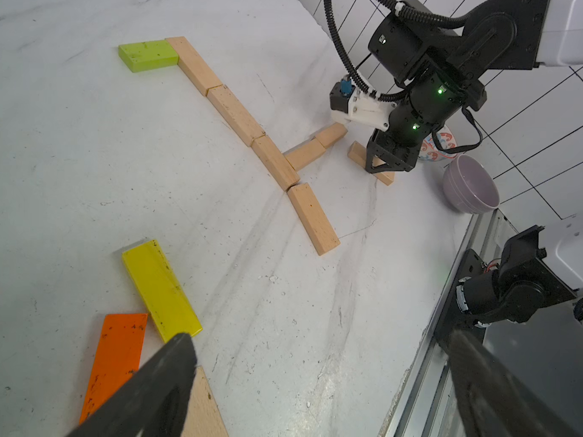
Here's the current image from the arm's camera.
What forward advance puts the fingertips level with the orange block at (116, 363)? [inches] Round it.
3in
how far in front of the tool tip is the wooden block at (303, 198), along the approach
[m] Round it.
0.26m
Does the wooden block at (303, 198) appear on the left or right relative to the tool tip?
Left
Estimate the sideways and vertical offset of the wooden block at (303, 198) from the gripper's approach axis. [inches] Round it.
Left: 1in, down: 4in
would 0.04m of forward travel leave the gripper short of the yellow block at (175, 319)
Yes
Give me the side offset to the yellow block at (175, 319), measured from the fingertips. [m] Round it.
Left: 0.12m
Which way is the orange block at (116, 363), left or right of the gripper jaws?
Left
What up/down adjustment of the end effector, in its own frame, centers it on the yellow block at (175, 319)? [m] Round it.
Down: 0.11m
